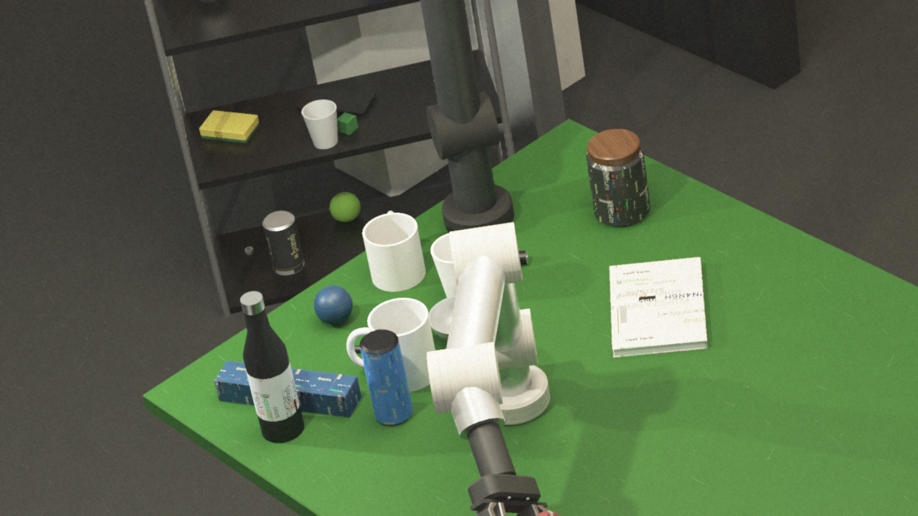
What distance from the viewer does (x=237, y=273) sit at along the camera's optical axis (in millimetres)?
5448

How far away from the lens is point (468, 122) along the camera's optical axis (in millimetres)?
3857

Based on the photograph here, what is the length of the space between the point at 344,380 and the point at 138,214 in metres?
2.100

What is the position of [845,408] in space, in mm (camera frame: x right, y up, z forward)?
(515, -200, 3540)

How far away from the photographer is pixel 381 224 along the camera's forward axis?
153.82 inches

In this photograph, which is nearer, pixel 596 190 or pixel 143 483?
pixel 596 190

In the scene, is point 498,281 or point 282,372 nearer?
point 498,281

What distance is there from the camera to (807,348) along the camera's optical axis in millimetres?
3649

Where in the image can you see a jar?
(617, 178)

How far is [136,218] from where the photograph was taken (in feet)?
18.654

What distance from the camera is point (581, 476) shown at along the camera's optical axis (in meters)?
3.507

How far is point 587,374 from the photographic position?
3674mm

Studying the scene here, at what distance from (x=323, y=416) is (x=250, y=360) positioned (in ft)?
0.544

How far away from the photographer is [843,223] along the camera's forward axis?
5310 mm

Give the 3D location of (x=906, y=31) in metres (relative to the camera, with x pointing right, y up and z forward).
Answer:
(0.982, 0.498, 5.829)

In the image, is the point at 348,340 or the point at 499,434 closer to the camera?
the point at 499,434

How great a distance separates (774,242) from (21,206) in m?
2.394

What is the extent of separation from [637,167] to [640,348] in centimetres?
32.2

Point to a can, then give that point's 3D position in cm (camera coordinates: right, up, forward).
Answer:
(386, 377), at (-9.8, -16.1, 359.1)
